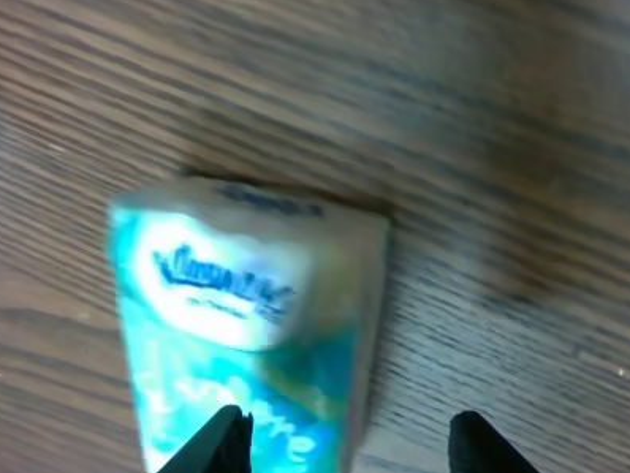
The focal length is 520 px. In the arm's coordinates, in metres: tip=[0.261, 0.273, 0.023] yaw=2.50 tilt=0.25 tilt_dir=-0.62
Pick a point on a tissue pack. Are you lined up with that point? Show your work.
Tissue pack: at (250, 345)
Where the gripper would land: (397, 339)
Error right in the image: about -0.024 m
Error up in the image: about 0.012 m
Image right, in the arm's axes = (cos(yaw), sin(yaw)) = (cos(2.50), sin(2.50)) = (-0.801, 0.598)
Image up, in the arm's axes = (-sin(yaw), cos(yaw)) = (-0.598, -0.801)
Move = error right * image right + error up * image up = -0.024 * (-0.801, 0.598) + 0.012 * (-0.598, -0.801) = (0.012, -0.024) m
Target = tip + move = (0.261, 0.273) + (0.012, -0.024) = (0.273, 0.249) m
Distance to move = sqrt(0.012^2 + (-0.024)^2) = 0.027 m
Lined up (within 0.02 m)? 0.027 >= 0.02, so no
